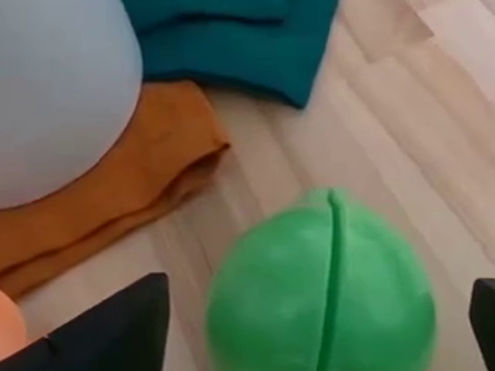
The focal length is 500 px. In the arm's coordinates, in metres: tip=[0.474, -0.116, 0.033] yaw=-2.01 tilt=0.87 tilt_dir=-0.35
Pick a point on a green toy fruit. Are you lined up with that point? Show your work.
Green toy fruit: at (317, 334)
Where the gripper would land if lowered straight down: (316, 297)
Offset right in the picture ~ 0.000 m
Offset up in the picture ~ -0.012 m
Picture right, in the arm's axes = (cos(yaw), sin(yaw)) = (cos(-2.01), sin(-2.01)) = (-0.425, -0.905)
Picture up, in the arm's axes = (-sin(yaw), cos(yaw)) = (0.905, -0.425)
Move = offset right * picture right + offset up * picture up = 0.000 * (-0.425, -0.905) + (-0.012) * (0.905, -0.425) = (-0.011, 0.005) m
Target = tip + move = (0.474, -0.116) + (-0.011, 0.005) = (0.463, -0.111) m
Distance to move = sqrt((-0.011)**2 + 0.005**2) = 0.012 m
Lined up (within 0.02 m)? 0.012 < 0.02, so yes
